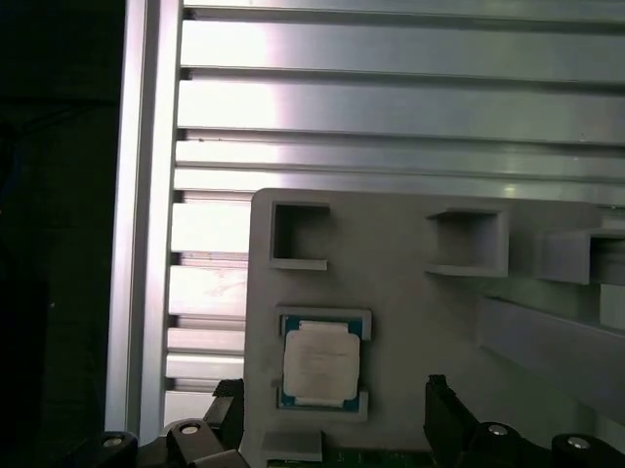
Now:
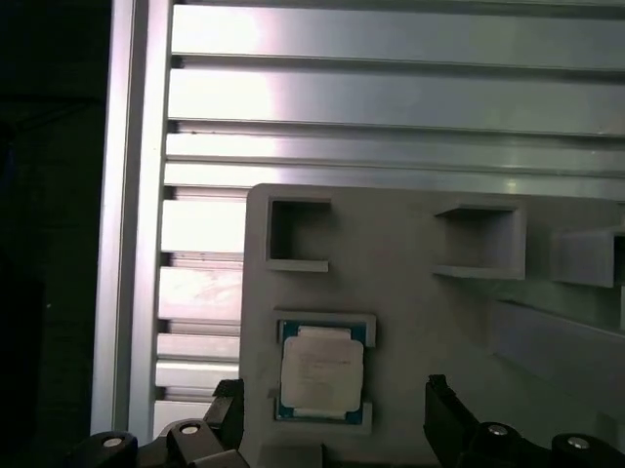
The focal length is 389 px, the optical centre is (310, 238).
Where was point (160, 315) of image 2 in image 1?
[170, 311]
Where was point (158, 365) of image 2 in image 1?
[169, 357]
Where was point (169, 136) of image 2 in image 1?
[178, 143]
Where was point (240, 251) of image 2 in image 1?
[245, 251]
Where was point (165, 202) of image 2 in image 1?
[175, 205]
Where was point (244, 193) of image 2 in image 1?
[249, 197]
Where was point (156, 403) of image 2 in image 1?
[167, 393]
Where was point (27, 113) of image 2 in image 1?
[32, 115]
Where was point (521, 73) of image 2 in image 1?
[508, 84]
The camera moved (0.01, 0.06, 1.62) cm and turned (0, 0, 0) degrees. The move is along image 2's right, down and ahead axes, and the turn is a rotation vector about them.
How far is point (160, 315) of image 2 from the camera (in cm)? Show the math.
Same point in image 1: (170, 311)
Lens distortion: small
Without the rotation = (170, 311) rotated by (0, 0, 0) degrees = (170, 311)
Disparity in x = 170 - 160 = 10 px
Pixels from centre = 170 - 310 = -140 px
Depth = (focal length × move right - pixels from centre × move ahead) / disparity = (389 × 0.01 - (-140) × 1.62) / 10 = (3.89 - (-226.8)) / 10 = 230.69 / 10 = 23.1 cm
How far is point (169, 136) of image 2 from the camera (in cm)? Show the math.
Same point in image 1: (178, 143)
Lens distortion: small
Without the rotation = (178, 143) rotated by (0, 0, 0) degrees = (178, 143)
Disparity in x = 178 - 169 = 9 px, too small to triangulate
Estimated depth ≈ 23.3 cm
